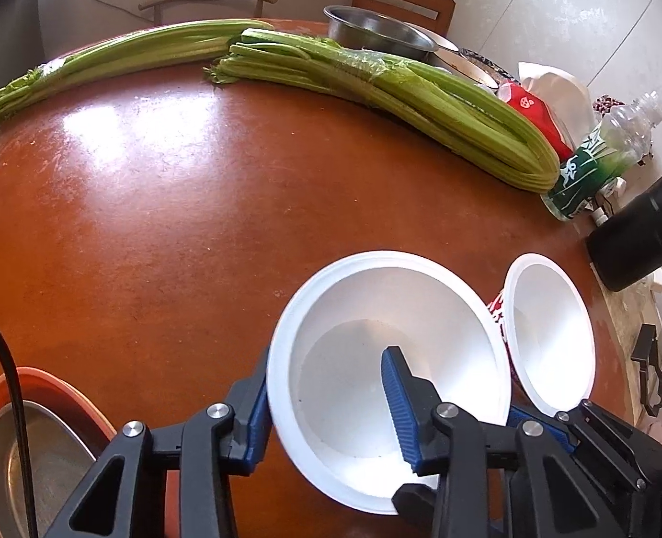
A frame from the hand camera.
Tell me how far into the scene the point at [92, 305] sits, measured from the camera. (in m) 0.127 meters.
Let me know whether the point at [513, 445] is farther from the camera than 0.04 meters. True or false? True.
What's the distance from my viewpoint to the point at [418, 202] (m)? 0.226 meters.
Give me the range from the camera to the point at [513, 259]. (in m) 0.231 meters.
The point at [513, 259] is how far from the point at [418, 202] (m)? 0.104 meters.
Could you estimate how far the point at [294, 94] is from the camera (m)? 0.257 meters.
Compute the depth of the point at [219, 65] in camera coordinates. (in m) 0.234 meters.
